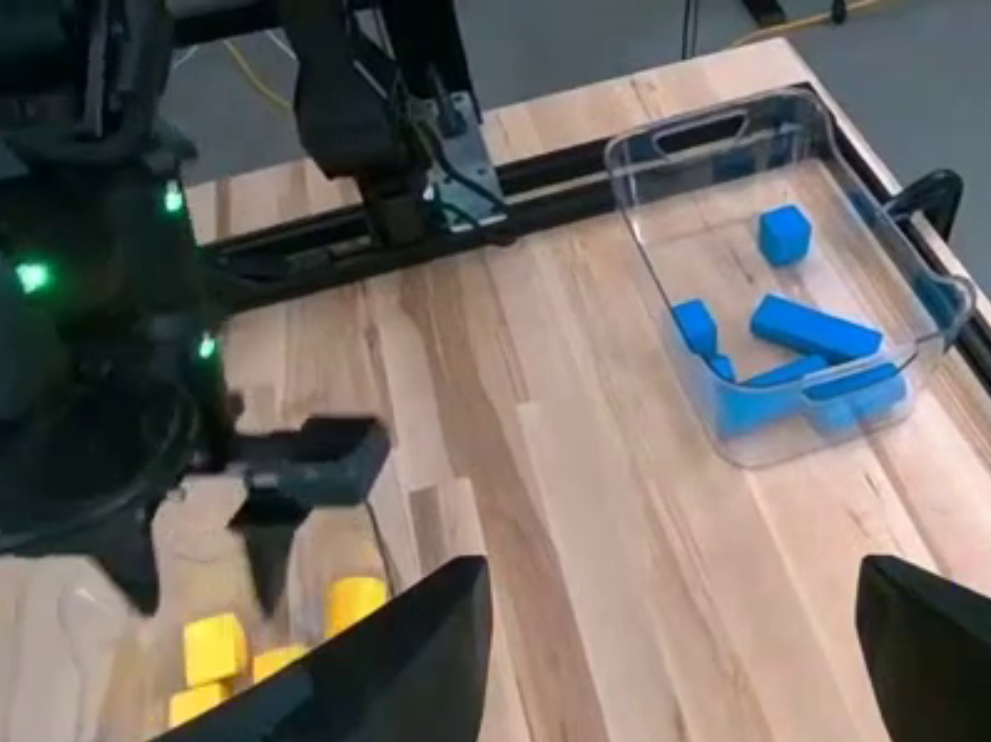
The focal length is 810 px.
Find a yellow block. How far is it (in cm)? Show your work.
Position in the image: (212, 636)
Endpoints: (207, 619), (220, 678)
Apparent size = √((220 - 207)² + (678 - 619)²) = 60 px
Actual size ≈ 3.6 cm
Distance = focal length · actual size / apparent size = 810 · 3.6 / 60 = 48.6 cm
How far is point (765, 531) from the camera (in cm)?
52.2
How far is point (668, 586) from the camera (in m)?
0.507
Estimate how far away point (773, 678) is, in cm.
47.1
